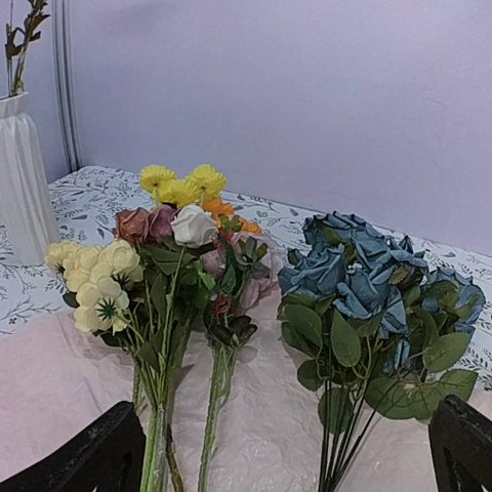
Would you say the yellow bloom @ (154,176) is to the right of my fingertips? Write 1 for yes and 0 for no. 0
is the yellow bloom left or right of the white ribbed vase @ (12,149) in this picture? right
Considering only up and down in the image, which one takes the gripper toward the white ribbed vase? up
